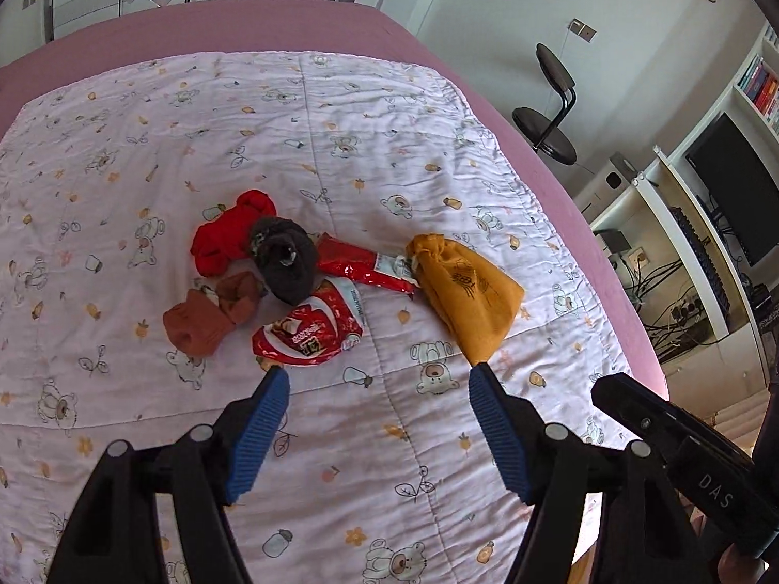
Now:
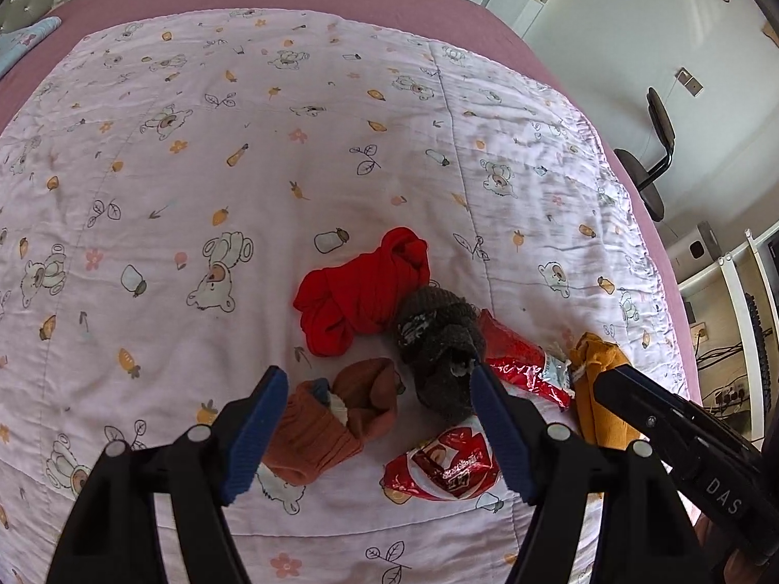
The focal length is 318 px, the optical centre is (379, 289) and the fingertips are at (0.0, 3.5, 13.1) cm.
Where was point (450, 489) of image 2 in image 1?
[304, 352]
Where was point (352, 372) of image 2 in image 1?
[225, 280]
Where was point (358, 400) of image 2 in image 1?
[228, 295]
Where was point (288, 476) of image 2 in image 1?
[183, 343]
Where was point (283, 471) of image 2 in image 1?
[180, 338]
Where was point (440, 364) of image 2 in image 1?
[271, 258]
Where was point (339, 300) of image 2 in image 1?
[214, 240]
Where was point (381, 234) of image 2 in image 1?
[237, 197]
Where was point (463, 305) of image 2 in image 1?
[287, 222]
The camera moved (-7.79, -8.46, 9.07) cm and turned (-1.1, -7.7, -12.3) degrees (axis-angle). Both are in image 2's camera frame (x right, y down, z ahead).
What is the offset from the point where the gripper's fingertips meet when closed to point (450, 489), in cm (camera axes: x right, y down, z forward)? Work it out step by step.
Same point in image 1: (304, 352)
Lens distortion: too large to triangulate
Estimated depth ≈ 15.6 cm
Right of the camera ≈ 4.2 cm
Down from the camera ≈ 11.7 cm
From the fingertips = (right, down, depth) - fingertips = (4.2, 11.7, 15.6) - (0.0, 3.5, 13.1) = (4.2, 8.2, 2.5) cm
Between the fingers? no
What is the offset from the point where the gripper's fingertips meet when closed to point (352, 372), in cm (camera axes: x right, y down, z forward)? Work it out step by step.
Same point in image 1: (225, 280)
Lens distortion: small
Without the rotation = (225, 280) rotated by (1.1, 7.7, 12.3) degrees = (280, 248)
Parallax in y = 248 - 372 = -124 px
Pixels from centre = 248 - 289 = -41 px
Depth = (focal length × move down - pixels from centre × move ahead) / parallax = (318 × (-8.46) - (-41) × 9.07) / (-124) = (-2690.28 - (-371.87)) / (-124) = -2318.41 / (-124) = 18.7 cm
Right of the camera = (x - centre x) × depth / focal length = (352 - 379) × 18.7 / 318 = -1.6 cm
Down from the camera = (y - centre y) × depth / focal length = (372 - 289) × 18.7 / 318 = 4.9 cm
From the fingertips = (right, down, depth) - fingertips = (-1.6, 4.9, 18.7) - (0.0, 3.5, 13.1) = (-1.6, 1.4, 5.6) cm
Between the fingers? no
